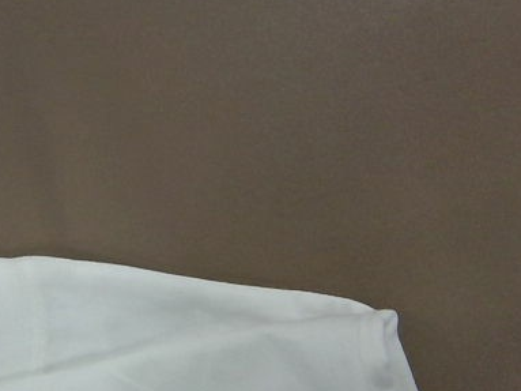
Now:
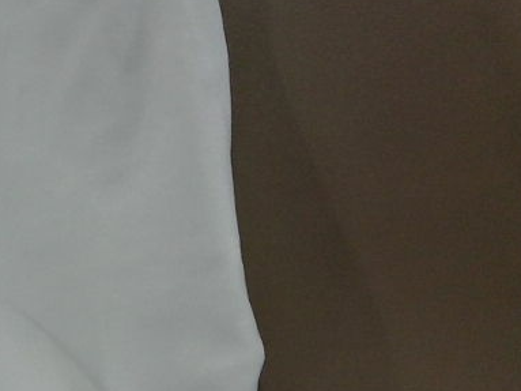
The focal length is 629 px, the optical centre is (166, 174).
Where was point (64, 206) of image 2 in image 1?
out of view
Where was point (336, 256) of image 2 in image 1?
out of view
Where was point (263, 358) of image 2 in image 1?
out of view
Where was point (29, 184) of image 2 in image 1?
out of view
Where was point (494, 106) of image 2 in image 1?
out of view
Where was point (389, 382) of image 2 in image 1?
out of view
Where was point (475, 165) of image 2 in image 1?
out of view
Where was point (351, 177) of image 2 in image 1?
out of view
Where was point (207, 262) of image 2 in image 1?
out of view
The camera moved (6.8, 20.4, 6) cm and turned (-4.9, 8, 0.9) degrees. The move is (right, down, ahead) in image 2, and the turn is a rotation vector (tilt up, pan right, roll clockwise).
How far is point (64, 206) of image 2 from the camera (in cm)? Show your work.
Match in image 1: out of view, so can't triangulate
Depth ~ 21.3 cm
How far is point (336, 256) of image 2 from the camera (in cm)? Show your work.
Match in image 1: out of view, so can't triangulate
Depth ~ 20.6 cm
